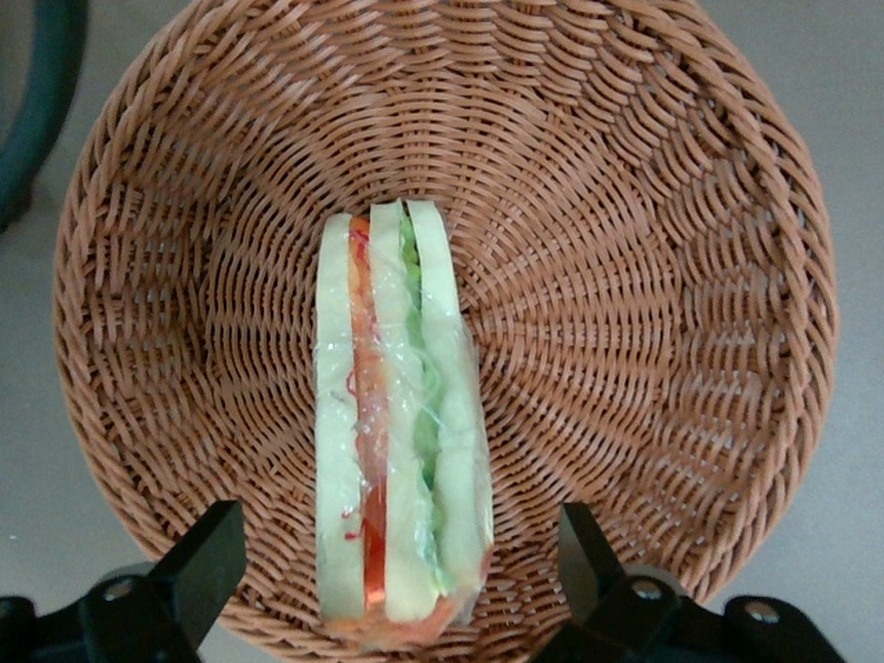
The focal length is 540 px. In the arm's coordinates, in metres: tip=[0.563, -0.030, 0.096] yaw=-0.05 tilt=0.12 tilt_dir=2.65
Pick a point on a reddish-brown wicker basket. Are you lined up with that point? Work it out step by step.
Reddish-brown wicker basket: at (663, 276)
Spot straight below the gripper: (406, 510)
Gap right in the picture ≈ 0.097 m
Gap up in the picture ≈ 0.069 m
Picture right, in the arm's axes = (cos(yaw), sin(yaw)) = (cos(-0.05), sin(-0.05)) = (0.999, -0.050)
Picture up, in the arm's axes = (-sin(yaw), cos(yaw)) = (0.050, 0.999)
Move = gap right * picture right + gap up * picture up = 0.097 * (0.999, -0.050) + 0.069 * (0.050, 0.999) = (0.100, 0.064) m
Goal = tip + move = (0.563, -0.030) + (0.100, 0.064) = (0.663, 0.034) m
Distance to move = sqrt(0.100^2 + 0.064^2) = 0.119 m
Lined up (within 0.02 m)? 0.119 >= 0.02, so no
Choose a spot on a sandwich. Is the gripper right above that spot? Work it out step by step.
Sandwich: at (394, 442)
Spot straight below the gripper: (406, 510)
Gap right in the picture ≈ -0.002 m
Gap up in the picture ≈ 0.023 m
Picture right, in the arm's axes = (cos(yaw), sin(yaw)) = (cos(-0.05), sin(-0.05)) = (0.999, -0.050)
Picture up, in the arm's axes = (-sin(yaw), cos(yaw)) = (0.050, 0.999)
Move = gap right * picture right + gap up * picture up = -0.002 * (0.999, -0.050) + 0.023 * (0.050, 0.999) = (-0.001, 0.023) m
Goal = tip + move = (0.563, -0.030) + (-0.001, 0.023) = (0.562, -0.007) m
Distance to move = sqrt((-0.001)^2 + 0.023^2) = 0.023 m
Lined up (within 0.02 m)? 0.023 >= 0.02, so no
